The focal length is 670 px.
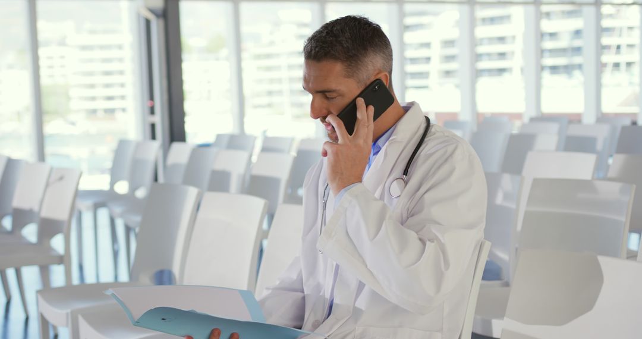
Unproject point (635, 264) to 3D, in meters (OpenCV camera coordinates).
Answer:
(0.66, 0.20, 1.42)

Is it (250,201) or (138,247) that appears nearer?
(250,201)

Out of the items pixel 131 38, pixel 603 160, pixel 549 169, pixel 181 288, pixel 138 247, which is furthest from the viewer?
pixel 131 38

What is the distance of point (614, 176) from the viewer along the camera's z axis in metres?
3.64

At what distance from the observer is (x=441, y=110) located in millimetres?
10047

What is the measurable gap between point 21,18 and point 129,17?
1245 mm

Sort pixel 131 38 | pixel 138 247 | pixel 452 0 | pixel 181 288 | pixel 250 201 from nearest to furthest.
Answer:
pixel 181 288
pixel 250 201
pixel 138 247
pixel 131 38
pixel 452 0

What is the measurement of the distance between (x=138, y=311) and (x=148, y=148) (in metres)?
4.27

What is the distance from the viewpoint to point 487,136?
555 centimetres

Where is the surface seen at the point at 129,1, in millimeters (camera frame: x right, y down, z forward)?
(-2355, -2063, 8258)

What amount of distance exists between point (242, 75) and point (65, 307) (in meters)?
6.54

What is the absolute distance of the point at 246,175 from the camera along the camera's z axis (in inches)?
181

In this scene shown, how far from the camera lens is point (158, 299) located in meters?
1.53

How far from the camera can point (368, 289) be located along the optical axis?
1.51 m

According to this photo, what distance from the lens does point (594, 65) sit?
10336 millimetres

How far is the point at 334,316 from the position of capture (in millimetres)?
1546

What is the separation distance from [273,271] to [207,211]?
0.47 meters

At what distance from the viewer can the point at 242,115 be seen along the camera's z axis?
9.02 m

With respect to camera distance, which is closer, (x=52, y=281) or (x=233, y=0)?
(x=52, y=281)

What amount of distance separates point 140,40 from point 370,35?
23.9 feet

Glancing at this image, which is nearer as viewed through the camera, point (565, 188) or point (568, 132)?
point (565, 188)

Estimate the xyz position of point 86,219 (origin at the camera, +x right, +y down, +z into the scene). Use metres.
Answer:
(-2.57, 0.54, 7.37)

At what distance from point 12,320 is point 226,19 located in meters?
5.80
